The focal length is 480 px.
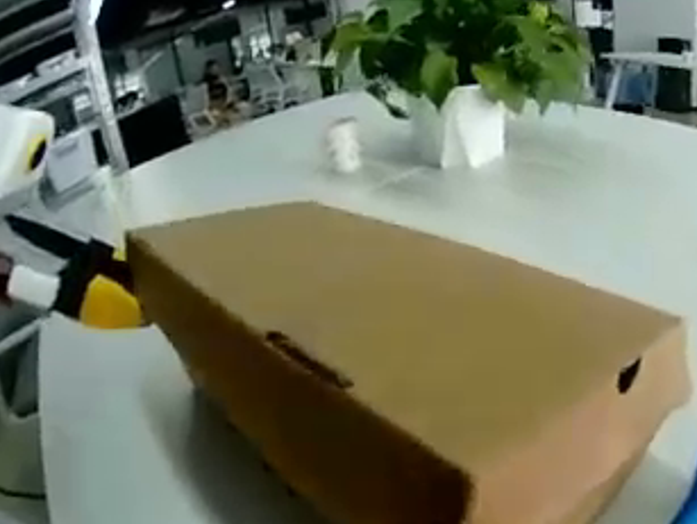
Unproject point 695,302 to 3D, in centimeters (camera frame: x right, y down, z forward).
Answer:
(27.9, 2.5, 31.3)

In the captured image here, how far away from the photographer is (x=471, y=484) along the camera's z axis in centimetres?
8.3

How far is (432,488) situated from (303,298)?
91 millimetres

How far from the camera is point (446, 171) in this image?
2.271ft

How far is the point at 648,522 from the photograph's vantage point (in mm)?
174

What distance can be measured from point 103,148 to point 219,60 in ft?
16.222

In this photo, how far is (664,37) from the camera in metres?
4.049

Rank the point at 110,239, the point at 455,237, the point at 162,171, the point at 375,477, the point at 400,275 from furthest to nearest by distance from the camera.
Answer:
the point at 162,171 → the point at 110,239 → the point at 455,237 → the point at 400,275 → the point at 375,477

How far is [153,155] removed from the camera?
8.206 ft

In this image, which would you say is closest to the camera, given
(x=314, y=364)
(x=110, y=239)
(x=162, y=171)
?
(x=314, y=364)

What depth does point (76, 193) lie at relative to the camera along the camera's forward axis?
71.49 inches

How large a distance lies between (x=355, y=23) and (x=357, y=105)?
0.853 metres

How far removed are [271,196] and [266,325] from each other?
0.626m

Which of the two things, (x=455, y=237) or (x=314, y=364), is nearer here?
(x=314, y=364)

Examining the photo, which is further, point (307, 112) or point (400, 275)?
point (307, 112)

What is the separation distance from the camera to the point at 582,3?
4941 mm

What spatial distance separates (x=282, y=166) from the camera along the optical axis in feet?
3.009

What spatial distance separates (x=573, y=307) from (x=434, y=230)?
366mm

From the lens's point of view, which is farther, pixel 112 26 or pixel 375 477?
pixel 112 26

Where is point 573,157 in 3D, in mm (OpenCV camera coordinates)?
(339, -173, 673)

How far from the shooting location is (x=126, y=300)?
27.4 centimetres

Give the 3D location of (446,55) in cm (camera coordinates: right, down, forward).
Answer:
(10.7, -25.6, 53.8)

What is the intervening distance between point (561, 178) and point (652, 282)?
283 mm
